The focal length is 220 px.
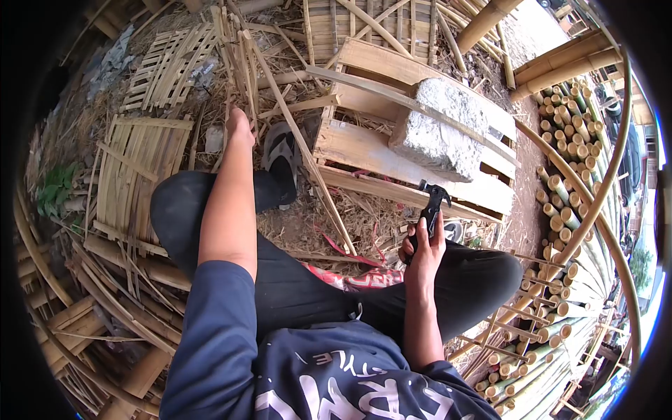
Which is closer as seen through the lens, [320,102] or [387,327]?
[320,102]

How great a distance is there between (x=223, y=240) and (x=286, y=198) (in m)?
0.425

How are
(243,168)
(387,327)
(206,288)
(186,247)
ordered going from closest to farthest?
(206,288) < (186,247) < (243,168) < (387,327)

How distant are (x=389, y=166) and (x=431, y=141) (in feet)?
0.366

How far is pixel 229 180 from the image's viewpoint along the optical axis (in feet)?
0.991

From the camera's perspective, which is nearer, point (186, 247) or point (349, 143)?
point (186, 247)

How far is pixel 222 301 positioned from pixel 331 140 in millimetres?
357

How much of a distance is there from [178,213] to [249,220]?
0.117 m

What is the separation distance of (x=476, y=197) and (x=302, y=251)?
589mm

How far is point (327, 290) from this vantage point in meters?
0.426

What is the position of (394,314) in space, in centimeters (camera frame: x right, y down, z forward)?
(11.2, 20.8, 41.5)

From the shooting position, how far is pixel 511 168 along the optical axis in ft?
1.632

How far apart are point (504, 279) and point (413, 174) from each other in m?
0.314

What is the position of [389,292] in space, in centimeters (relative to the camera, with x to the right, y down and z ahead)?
(10.7, 16.7, 45.1)

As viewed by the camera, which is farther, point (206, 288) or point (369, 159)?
point (369, 159)

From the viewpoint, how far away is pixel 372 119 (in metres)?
0.770

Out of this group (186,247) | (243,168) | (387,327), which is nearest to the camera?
(186,247)

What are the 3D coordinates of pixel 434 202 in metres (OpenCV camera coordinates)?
(0.174, -0.028, 0.377)

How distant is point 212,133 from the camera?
61.8 cm

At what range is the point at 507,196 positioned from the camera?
51.1 cm

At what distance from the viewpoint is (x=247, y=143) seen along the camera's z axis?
14.57 inches

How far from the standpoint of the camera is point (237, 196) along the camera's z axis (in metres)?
0.296

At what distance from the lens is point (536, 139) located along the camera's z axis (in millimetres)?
811
